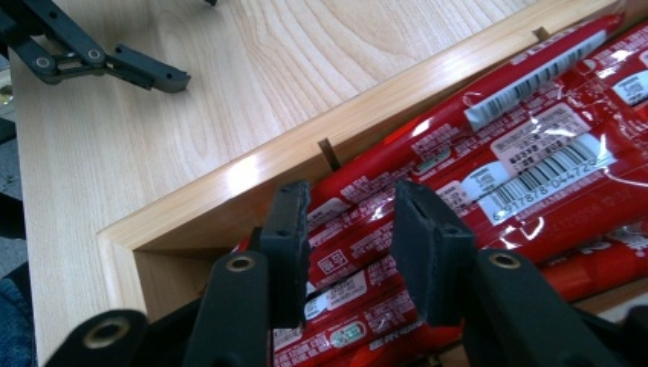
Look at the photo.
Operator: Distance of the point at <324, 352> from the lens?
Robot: 11.2 cm.
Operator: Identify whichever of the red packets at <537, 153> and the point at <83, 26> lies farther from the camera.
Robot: The point at <83, 26>.
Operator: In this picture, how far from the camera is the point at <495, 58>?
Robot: 9.5 cm.
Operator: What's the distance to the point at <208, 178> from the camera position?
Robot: 10.3 cm.
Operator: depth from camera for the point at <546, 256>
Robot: 8.6 cm.
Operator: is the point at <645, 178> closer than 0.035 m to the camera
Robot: Nope.
